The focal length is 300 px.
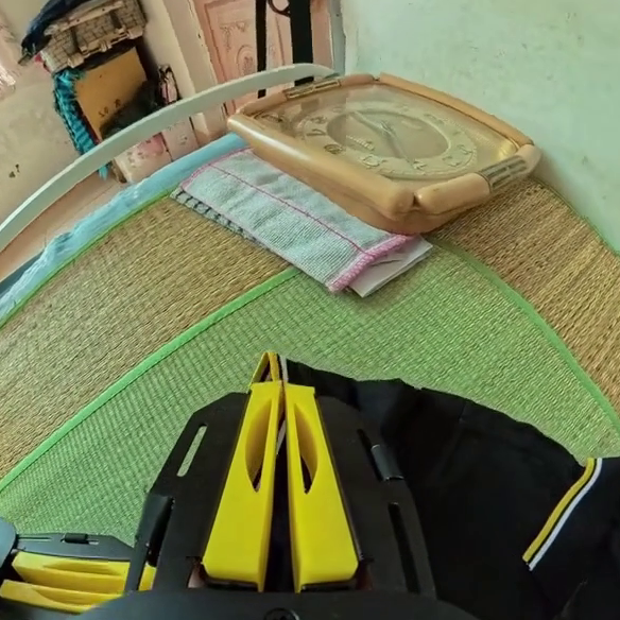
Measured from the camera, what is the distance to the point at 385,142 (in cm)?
35.9

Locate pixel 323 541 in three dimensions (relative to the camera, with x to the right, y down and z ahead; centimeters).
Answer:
(0.4, 5.1, 5.3)

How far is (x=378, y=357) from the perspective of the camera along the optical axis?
255mm

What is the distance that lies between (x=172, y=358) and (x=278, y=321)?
111mm

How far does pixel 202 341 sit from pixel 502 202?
0.428m

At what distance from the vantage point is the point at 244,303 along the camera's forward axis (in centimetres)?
29.5

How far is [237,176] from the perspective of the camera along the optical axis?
0.399 meters

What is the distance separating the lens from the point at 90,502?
190 mm

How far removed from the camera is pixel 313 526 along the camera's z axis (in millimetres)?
57

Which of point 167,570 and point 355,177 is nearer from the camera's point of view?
point 167,570

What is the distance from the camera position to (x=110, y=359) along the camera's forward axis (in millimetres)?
278

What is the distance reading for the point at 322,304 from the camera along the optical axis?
0.291 metres

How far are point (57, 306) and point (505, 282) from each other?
1.862ft

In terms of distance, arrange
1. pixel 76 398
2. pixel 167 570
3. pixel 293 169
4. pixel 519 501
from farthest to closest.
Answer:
pixel 293 169 → pixel 76 398 → pixel 519 501 → pixel 167 570

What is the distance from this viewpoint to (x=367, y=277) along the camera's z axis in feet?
0.956

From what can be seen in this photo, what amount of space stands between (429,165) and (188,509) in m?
0.386

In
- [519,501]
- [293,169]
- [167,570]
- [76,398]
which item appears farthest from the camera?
[293,169]

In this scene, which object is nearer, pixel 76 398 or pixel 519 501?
pixel 519 501

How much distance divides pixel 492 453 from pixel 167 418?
283 millimetres

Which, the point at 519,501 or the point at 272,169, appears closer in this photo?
the point at 519,501

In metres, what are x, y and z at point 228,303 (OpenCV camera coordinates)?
(-0.083, -0.009, 0.301)

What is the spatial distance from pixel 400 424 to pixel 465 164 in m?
0.306

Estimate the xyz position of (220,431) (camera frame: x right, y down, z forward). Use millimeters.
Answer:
(-28, 37, 83)
